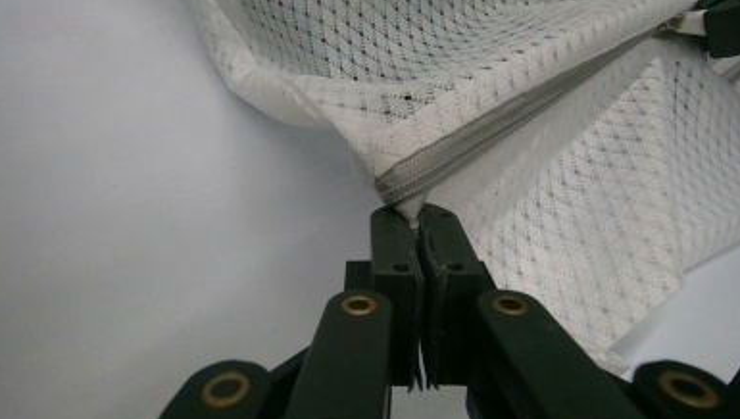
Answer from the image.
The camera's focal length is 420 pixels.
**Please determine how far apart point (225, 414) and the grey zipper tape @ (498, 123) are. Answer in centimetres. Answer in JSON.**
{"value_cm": 11.0}

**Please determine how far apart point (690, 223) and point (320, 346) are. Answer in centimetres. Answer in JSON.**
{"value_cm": 17.8}

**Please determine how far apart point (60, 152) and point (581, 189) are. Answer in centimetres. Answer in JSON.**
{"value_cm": 20.4}

